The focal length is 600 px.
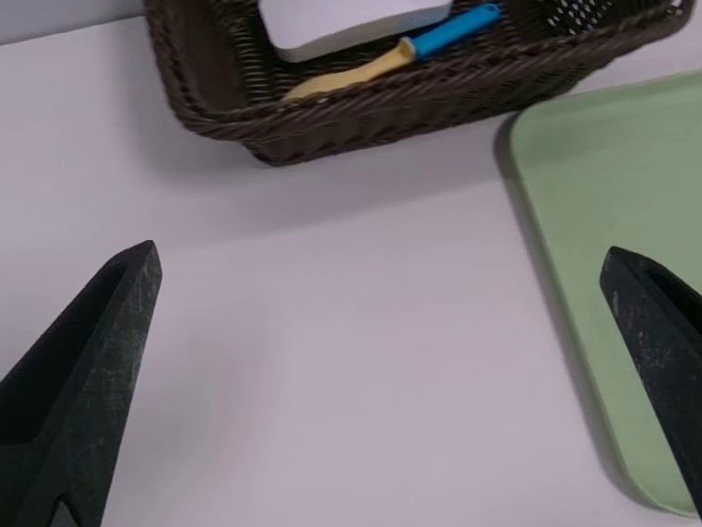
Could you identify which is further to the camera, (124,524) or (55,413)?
(124,524)

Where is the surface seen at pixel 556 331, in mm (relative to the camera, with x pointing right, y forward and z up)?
(125, 363, -42)

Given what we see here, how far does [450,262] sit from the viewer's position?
384mm

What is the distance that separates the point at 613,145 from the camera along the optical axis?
0.409m

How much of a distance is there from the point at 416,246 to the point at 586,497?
0.176 m

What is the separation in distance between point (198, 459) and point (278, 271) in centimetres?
12.5

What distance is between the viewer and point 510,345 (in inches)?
14.21

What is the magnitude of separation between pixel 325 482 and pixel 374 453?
3.3cm

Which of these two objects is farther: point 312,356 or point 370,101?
point 312,356

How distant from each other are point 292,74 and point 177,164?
106mm

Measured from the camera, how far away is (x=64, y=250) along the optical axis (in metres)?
0.403

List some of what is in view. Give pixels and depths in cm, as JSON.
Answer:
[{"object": "white oblong case", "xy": [354, 3], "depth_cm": 41.4}]

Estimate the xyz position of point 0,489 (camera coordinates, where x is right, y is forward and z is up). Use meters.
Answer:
(-0.040, 0.066, -0.026)

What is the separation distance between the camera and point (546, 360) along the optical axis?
1.169 feet

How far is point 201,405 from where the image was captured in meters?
0.356

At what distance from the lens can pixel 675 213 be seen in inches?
15.22

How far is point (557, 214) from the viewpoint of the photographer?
391mm

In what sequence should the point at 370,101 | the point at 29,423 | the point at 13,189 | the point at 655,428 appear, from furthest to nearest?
the point at 13,189, the point at 655,428, the point at 370,101, the point at 29,423
